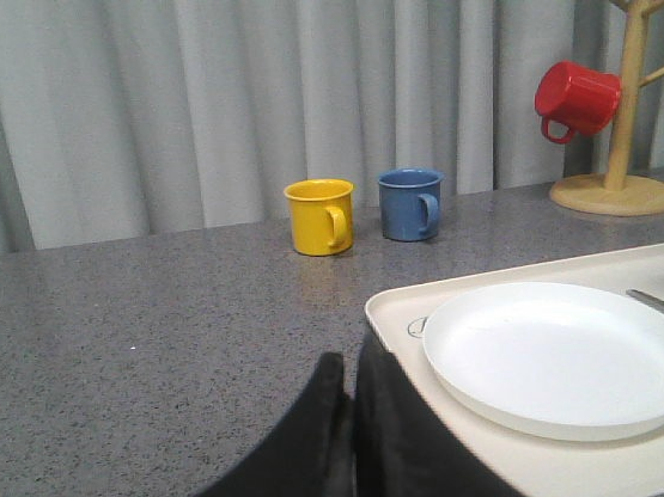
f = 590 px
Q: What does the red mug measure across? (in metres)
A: About 0.094 m, judging by the image.
